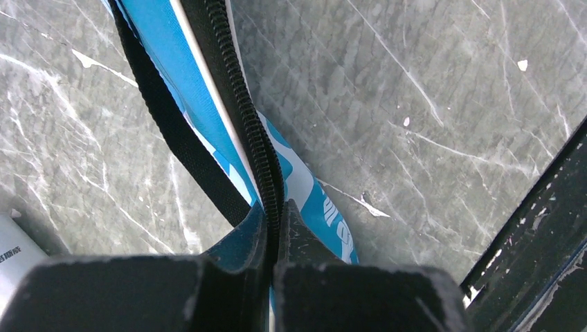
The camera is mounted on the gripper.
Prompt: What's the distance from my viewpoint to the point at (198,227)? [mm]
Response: 298 mm.

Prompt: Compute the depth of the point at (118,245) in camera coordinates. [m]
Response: 0.306 m.

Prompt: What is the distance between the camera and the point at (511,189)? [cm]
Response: 27.5 cm.

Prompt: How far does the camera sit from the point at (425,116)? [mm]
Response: 266 mm.

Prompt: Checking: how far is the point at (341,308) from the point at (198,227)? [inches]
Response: 11.3 in.

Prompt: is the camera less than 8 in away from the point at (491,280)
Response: Nope.

